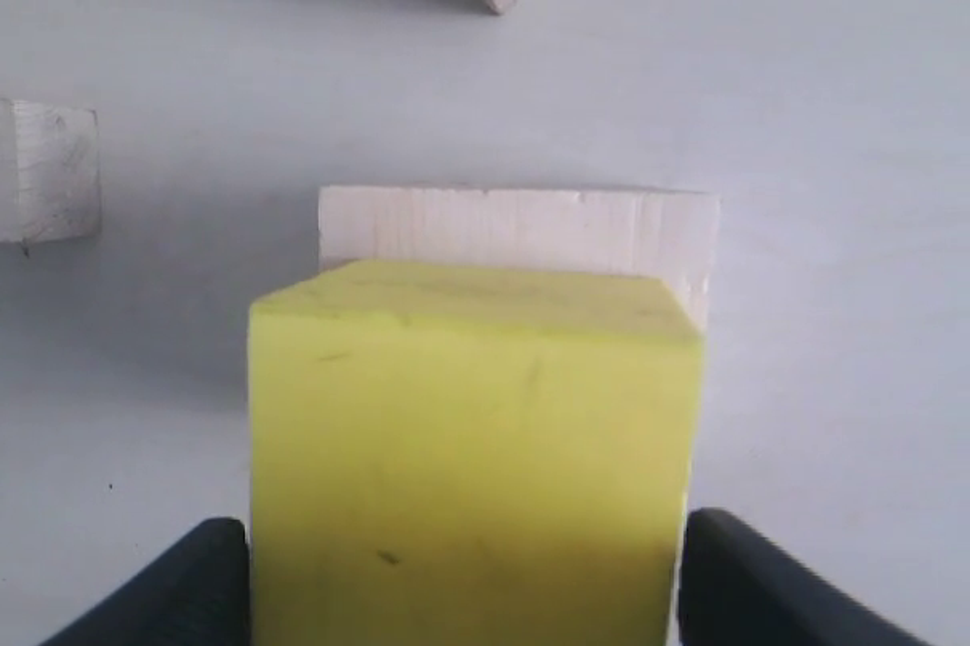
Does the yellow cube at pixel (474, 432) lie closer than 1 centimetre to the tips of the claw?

No

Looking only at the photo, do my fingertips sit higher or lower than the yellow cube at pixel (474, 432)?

Lower

